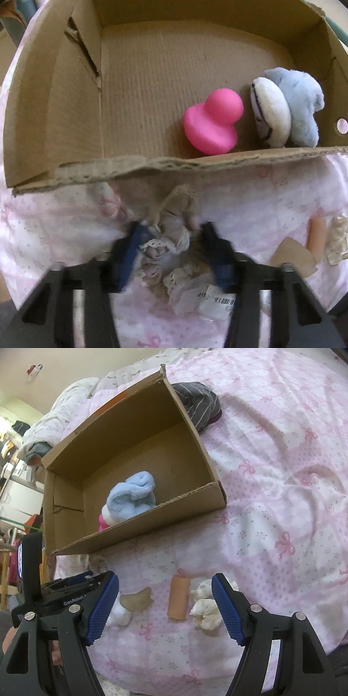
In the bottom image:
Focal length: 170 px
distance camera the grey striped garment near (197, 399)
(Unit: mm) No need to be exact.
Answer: 234 mm
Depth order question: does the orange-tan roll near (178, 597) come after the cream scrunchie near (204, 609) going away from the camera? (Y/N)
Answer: Y
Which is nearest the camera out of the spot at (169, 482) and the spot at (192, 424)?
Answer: The spot at (192, 424)
